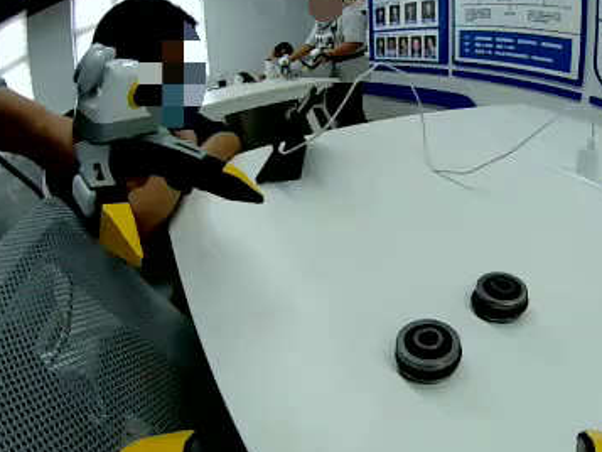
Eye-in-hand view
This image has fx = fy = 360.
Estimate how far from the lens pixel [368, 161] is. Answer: Pixel [368, 161] sits about 22.9 in away.
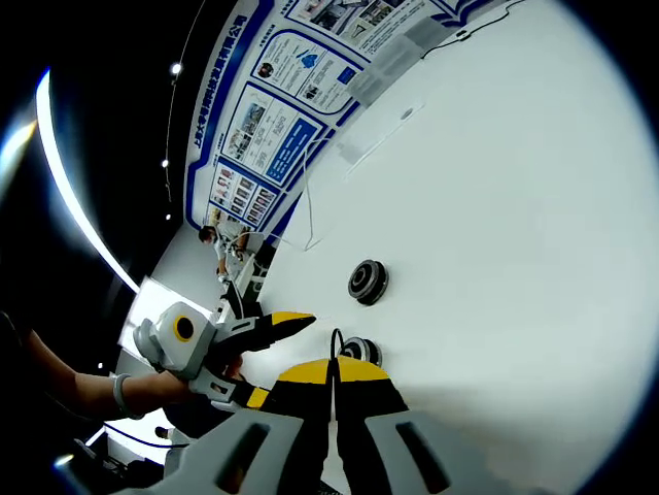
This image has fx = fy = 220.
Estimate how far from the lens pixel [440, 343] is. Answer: Pixel [440, 343] sits about 4.9 in away.
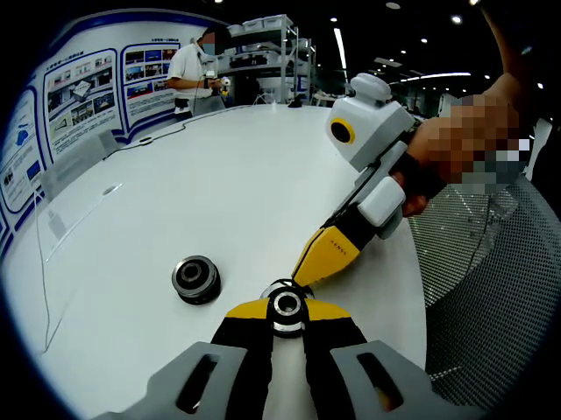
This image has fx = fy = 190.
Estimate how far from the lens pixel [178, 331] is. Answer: Pixel [178, 331] sits about 4.4 in away.
